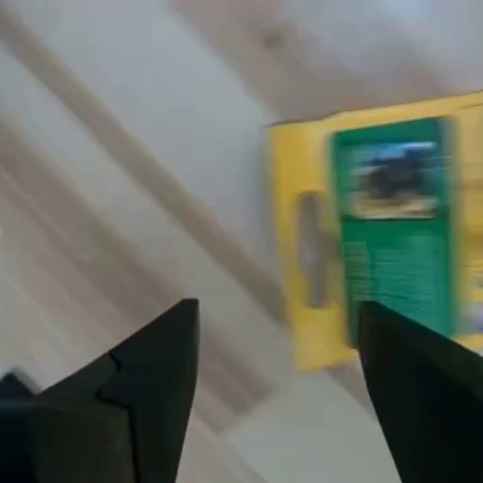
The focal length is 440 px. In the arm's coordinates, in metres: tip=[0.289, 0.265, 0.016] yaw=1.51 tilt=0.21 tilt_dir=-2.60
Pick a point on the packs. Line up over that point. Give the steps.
Packs: at (454, 228)
Where the gripper would land: (281, 295)
Gap right in the picture ≈ 0.045 m
Gap up in the picture ≈ 0.021 m
Picture right, in the arm's axes = (cos(yaw), sin(yaw)) = (cos(1.51), sin(1.51)) = (0.061, 0.998)
Picture up, in the arm's axes = (-sin(yaw), cos(yaw)) = (-0.998, 0.061)
Move = gap right × picture right + gap up × picture up = 0.045 × (0.061, 0.998) + 0.021 × (-0.998, 0.061) = (-0.018, 0.046) m
Target = tip + move = (0.289, 0.265) + (-0.018, 0.046) = (0.271, 0.311) m
Distance to move = √((-0.018)² + 0.046²) = 0.049 m
Lined up to begin with (within 0.02 m)? 0.049 ≥ 0.02, so no
